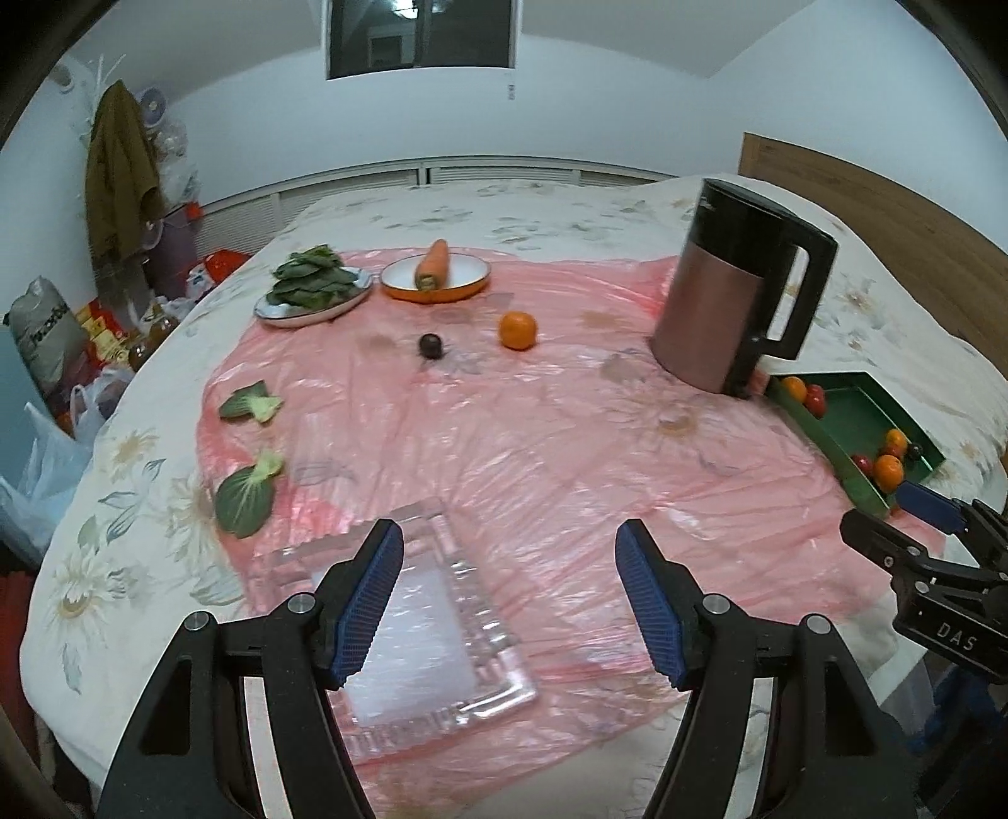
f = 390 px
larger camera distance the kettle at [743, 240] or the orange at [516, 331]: The orange.
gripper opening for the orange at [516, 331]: 4.3 centimeters.
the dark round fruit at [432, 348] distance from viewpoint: 40.5 centimeters.
